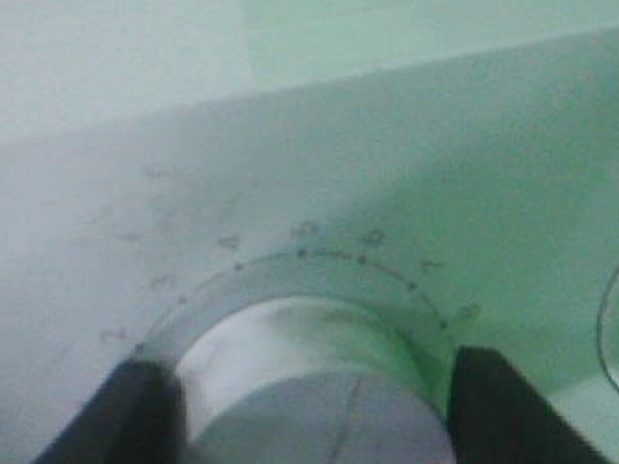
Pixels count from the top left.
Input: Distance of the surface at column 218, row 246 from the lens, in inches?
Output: 4.6 in
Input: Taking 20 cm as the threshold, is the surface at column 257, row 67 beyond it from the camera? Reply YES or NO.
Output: NO
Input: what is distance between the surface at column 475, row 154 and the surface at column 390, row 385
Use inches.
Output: 1.3 in
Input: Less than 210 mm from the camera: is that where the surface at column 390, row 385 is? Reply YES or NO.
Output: YES
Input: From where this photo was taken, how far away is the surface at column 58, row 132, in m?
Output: 0.109 m
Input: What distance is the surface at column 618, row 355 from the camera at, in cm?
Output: 13.5 cm
